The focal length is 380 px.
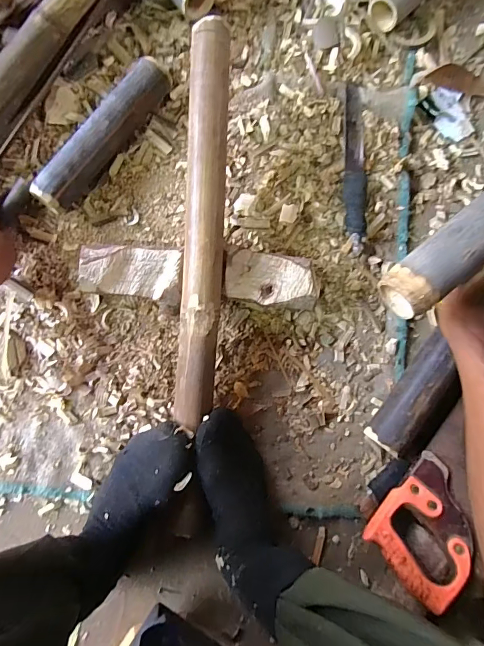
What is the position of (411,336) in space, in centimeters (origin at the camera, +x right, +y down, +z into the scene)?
(26.1, 1.6, 61.1)

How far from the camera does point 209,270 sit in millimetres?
480

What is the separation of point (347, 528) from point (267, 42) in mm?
753

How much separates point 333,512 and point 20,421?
0.465 metres

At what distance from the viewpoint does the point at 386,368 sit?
1.964 feet

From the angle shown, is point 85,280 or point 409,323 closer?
point 85,280

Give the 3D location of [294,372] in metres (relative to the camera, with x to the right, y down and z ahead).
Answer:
(0.076, 0.071, 0.582)

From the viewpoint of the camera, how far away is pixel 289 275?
1.741 feet

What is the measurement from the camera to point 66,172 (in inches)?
19.32

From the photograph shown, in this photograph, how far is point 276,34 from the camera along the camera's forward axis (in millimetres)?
582

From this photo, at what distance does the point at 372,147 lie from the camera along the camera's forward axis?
0.598 m

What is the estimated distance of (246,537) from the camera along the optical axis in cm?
51.9

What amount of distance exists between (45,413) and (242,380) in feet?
0.940

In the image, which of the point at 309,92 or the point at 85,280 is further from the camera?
the point at 309,92

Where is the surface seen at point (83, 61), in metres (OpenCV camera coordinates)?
(-0.245, -0.404, 0.539)

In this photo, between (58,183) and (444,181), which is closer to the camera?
(58,183)

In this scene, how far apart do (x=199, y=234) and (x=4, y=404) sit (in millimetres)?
367

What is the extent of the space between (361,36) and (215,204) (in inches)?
15.33

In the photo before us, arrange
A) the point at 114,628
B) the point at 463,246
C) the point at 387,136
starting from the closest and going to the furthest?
1. the point at 463,246
2. the point at 114,628
3. the point at 387,136

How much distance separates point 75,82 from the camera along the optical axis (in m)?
0.536

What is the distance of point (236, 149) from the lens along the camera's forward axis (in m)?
0.563

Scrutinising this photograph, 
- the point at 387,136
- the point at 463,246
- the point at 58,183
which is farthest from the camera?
the point at 387,136

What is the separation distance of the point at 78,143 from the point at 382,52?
1.648 ft
